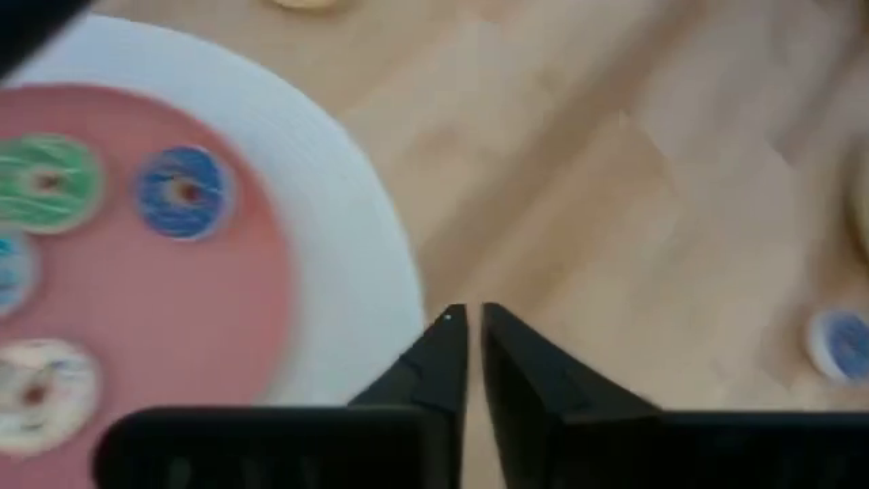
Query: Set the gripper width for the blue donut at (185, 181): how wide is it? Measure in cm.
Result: 4.6
